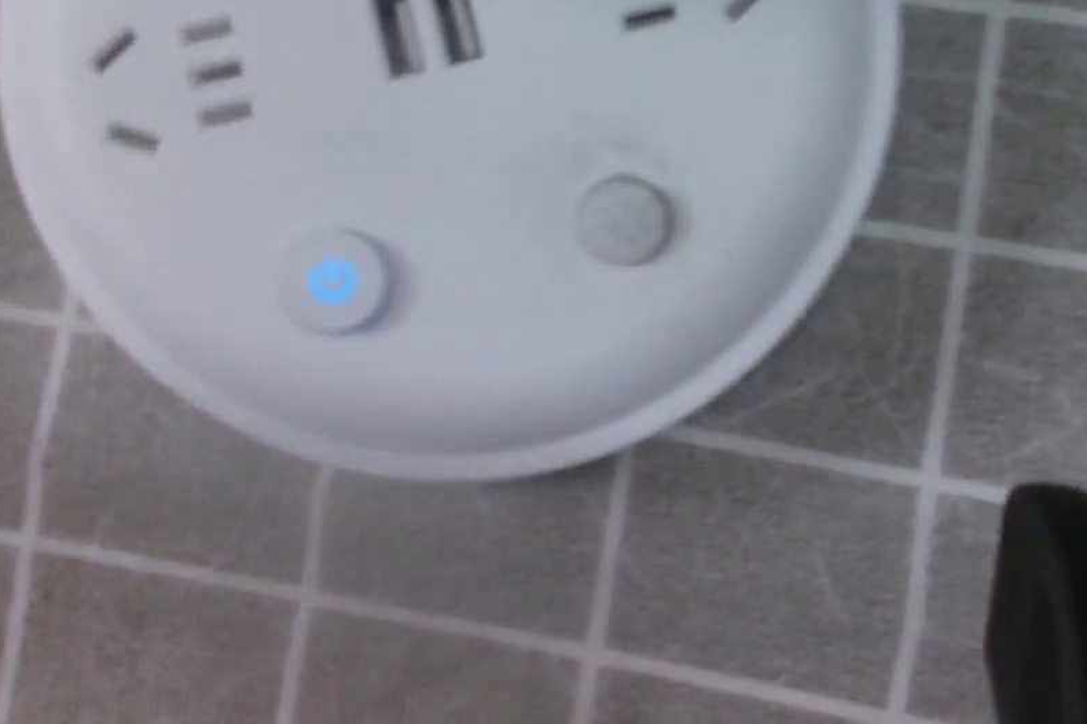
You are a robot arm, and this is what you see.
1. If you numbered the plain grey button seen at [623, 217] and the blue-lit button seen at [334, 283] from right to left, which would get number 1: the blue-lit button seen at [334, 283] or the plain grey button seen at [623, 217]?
the plain grey button
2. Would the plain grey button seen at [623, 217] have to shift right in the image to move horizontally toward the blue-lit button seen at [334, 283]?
no
